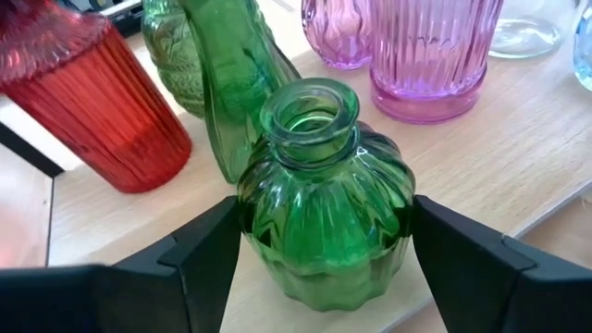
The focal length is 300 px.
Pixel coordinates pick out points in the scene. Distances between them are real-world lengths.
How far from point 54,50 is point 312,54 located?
0.173 m

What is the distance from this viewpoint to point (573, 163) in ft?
0.466

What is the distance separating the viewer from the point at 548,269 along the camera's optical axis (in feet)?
0.199

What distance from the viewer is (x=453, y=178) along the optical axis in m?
0.151

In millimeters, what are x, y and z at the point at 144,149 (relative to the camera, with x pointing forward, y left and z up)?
(173, 87, 10)

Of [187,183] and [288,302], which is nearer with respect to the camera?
[288,302]

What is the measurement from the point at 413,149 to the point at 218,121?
4.15 inches

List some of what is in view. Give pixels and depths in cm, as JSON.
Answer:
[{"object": "red vase", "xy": [92, 102], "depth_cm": 14.4}, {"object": "tall green vase", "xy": [231, 83], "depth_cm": 12.5}, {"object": "plank", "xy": [518, 158], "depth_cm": 15.0}]

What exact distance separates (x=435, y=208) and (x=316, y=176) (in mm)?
40

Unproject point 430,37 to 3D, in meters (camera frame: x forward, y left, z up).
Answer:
(0.144, -0.066, 0.062)

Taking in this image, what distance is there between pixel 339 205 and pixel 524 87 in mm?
162

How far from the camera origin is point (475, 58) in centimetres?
15.5

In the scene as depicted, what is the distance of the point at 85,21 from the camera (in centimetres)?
13.8

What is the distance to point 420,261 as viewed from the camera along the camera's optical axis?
0.318 feet

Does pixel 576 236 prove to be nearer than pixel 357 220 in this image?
No

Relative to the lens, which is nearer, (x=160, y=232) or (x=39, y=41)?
(x=39, y=41)

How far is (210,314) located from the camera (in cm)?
8.3

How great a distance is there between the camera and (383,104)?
18.5cm
